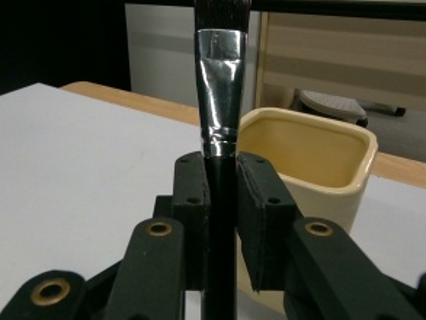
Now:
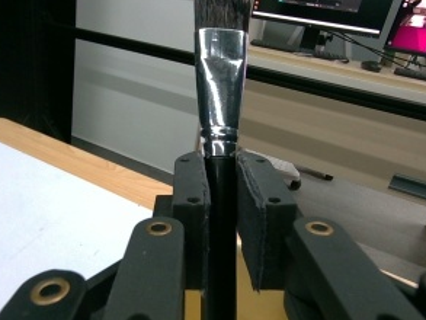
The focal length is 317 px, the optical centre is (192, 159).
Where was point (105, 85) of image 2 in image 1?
[158, 46]
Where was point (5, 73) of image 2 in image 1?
[69, 48]
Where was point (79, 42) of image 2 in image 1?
[128, 7]
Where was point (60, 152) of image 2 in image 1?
[136, 101]
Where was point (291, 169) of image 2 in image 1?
[355, 107]
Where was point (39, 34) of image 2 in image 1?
[93, 5]
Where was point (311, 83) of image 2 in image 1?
[373, 6]
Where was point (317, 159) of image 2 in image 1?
[384, 91]
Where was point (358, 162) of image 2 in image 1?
out of view
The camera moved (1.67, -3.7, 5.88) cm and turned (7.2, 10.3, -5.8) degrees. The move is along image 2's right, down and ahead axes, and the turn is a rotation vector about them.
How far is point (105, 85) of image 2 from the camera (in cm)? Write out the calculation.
Match in image 1: (158, 46)
Lens distortion: small
Corrected for the turn = (158, 46) rotated by (-7.2, -10.3, 5.8) degrees = (111, 81)
Parallax in x = 111 - 105 = 6 px, too small to triangulate
Depth by eye ~ 165.2 cm
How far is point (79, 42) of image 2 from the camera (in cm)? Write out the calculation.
Match in image 1: (128, 7)
Lens distortion: small
Corrected for the turn = (128, 7) rotated by (-7.2, -10.3, 5.8) degrees = (85, 39)
Parallax in x = 85 - 79 = 6 px, too small to triangulate
Depth by eye ~ 164.7 cm
